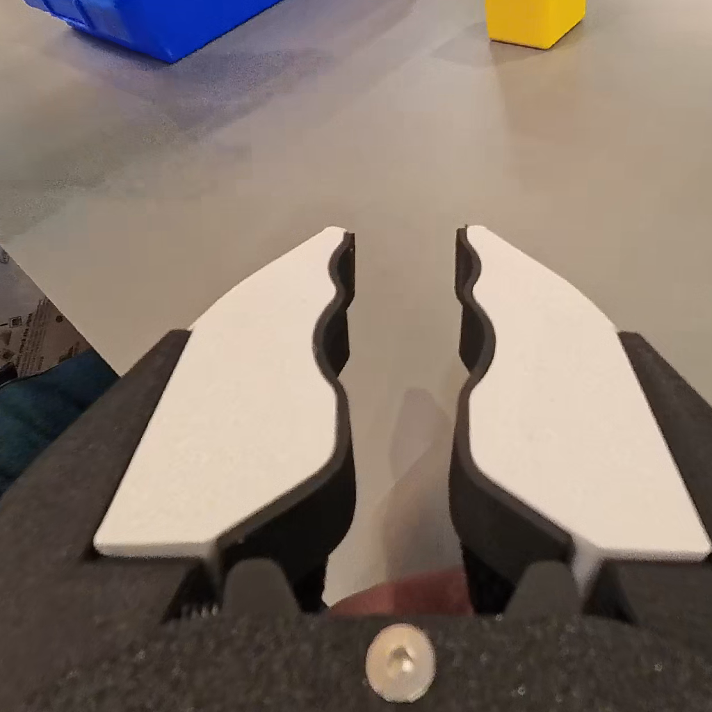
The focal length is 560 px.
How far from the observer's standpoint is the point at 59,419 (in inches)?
15.48

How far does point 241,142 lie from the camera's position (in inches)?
11.82

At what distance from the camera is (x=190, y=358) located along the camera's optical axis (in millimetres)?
91

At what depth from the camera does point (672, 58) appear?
24.6 centimetres

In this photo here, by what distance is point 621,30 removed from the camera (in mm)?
270

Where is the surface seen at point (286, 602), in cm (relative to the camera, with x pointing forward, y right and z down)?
(6.2, -0.6, 2.4)

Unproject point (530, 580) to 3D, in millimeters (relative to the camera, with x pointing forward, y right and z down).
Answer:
(61, 19, 23)

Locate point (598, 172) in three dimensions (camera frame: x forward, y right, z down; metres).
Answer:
(0.215, 0.102, -0.078)

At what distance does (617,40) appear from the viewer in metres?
0.265

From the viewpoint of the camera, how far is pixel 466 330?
10.3 cm

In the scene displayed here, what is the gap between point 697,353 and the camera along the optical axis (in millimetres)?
162

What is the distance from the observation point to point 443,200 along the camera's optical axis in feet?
0.755
